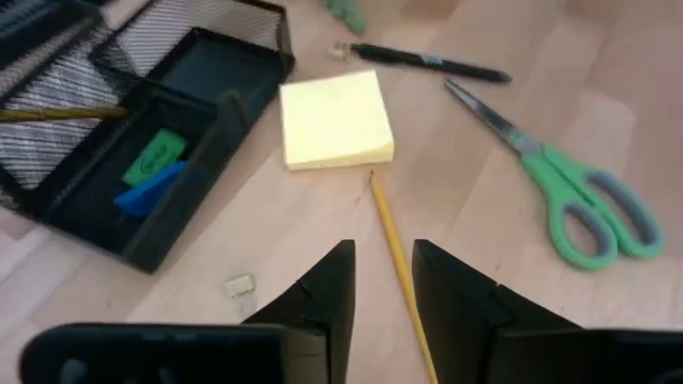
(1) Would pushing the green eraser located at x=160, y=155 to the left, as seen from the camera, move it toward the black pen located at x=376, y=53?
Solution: no
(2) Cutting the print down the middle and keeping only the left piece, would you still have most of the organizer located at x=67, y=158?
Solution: yes
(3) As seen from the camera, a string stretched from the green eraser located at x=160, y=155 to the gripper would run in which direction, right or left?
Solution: right
